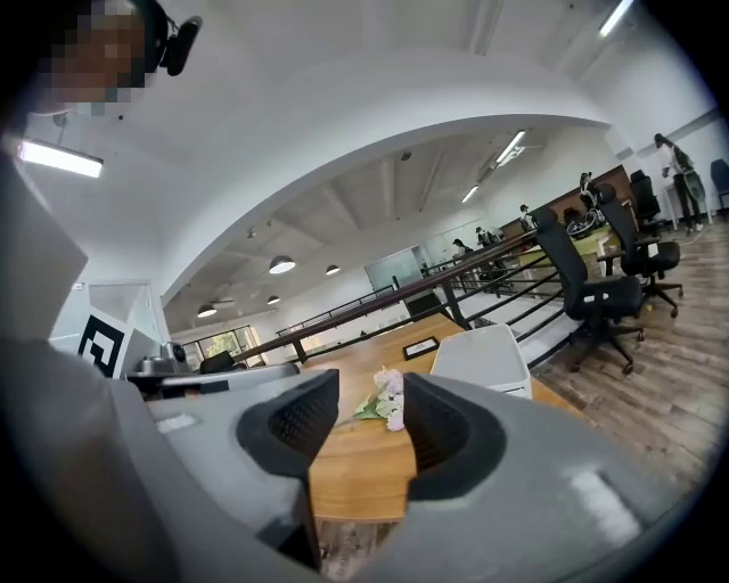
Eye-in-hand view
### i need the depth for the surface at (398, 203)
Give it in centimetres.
Around 474.9 cm

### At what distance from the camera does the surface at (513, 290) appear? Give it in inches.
Around 92.9 in

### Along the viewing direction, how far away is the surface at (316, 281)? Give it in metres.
Around 6.102 m

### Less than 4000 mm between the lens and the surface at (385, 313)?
No

